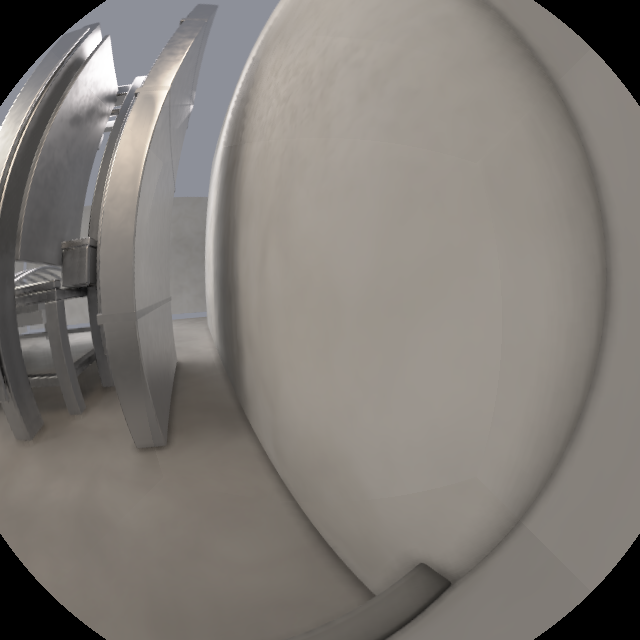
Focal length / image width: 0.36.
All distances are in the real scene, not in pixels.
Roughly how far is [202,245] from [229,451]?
556.5 centimetres

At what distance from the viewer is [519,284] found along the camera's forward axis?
4.29 inches

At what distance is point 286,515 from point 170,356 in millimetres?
1347

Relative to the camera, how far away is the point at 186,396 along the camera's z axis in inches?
46.27

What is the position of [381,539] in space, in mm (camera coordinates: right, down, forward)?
(93, 332, 230)

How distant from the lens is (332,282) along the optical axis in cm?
29.7

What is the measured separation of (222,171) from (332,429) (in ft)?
6.233

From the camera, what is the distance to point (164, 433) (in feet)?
2.439

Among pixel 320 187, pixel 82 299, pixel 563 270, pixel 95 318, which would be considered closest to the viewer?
pixel 563 270

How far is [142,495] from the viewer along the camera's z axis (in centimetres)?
44.0

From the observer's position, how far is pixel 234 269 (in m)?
0.910

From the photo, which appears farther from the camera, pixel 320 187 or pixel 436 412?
pixel 320 187

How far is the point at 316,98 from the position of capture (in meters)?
0.277

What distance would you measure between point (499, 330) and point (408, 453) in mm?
154

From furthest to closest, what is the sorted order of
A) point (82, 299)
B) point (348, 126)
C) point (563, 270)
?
point (82, 299)
point (348, 126)
point (563, 270)

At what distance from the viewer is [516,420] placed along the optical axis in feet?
0.360

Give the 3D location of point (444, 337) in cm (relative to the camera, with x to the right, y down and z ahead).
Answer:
(9.9, 1.4, 16.6)

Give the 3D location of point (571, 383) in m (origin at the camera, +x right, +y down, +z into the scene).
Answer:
(0.153, 0.039, 0.077)

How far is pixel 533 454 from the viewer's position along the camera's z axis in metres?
0.093

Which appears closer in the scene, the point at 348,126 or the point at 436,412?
the point at 436,412

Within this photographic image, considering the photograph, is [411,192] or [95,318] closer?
[411,192]

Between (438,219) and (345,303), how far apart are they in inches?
5.87

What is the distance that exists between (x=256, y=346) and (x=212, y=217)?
2.007 meters
